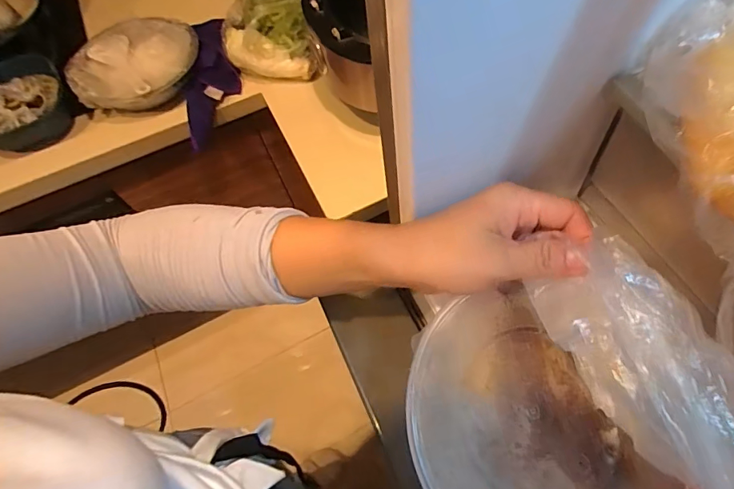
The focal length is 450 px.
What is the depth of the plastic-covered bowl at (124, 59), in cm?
78.7
